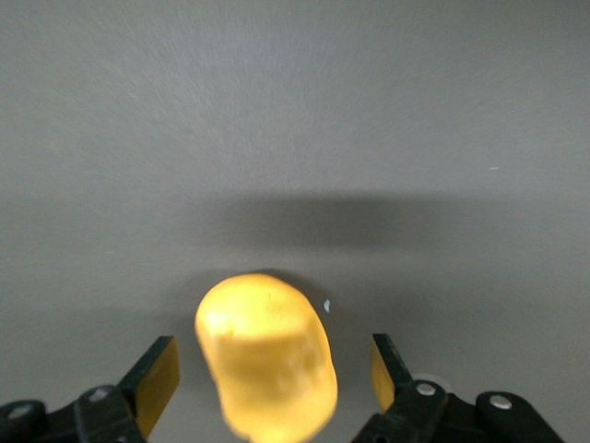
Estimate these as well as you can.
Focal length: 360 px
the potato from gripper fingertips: 0.6 cm
